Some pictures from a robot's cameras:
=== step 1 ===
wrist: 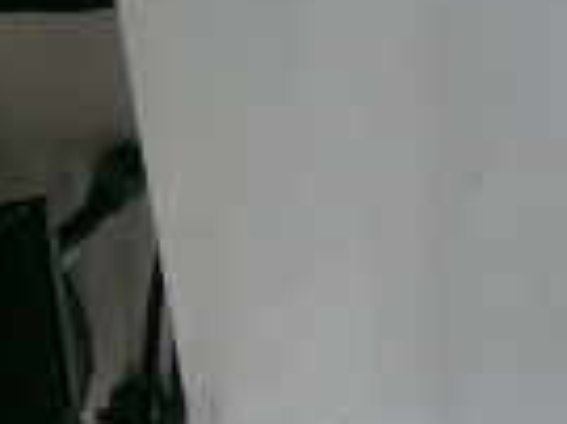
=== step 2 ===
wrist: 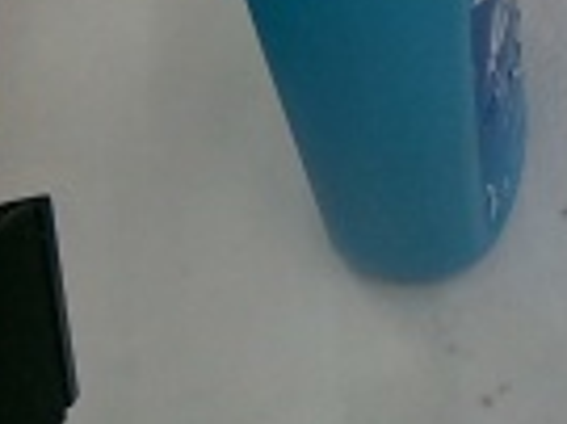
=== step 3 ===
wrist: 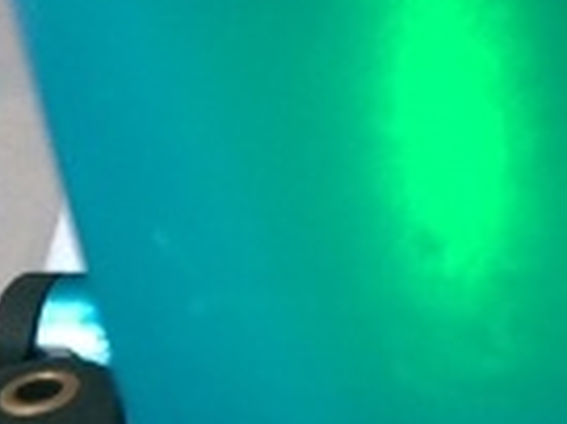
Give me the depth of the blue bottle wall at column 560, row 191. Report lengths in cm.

Roughly 4.4 centimetres.

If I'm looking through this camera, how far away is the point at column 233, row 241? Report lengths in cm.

Maybe 5.3 centimetres.

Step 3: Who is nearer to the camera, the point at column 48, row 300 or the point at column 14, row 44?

The point at column 48, row 300, I think.

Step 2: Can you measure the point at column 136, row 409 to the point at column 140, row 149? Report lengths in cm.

It comes to 7.5 centimetres.

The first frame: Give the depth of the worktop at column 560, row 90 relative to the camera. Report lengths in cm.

The depth is 26.7 centimetres.

